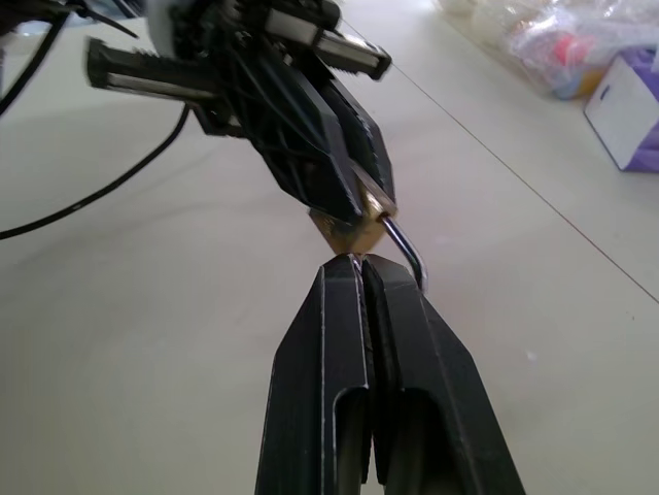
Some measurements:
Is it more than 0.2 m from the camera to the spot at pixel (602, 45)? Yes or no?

yes

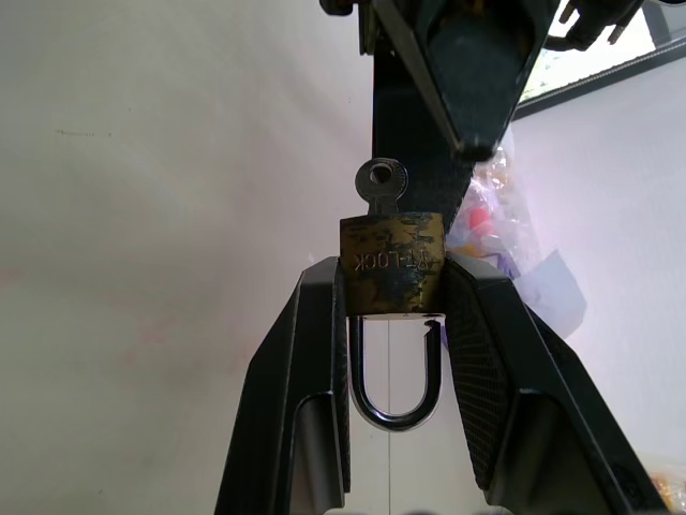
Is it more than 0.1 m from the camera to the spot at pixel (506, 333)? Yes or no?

no

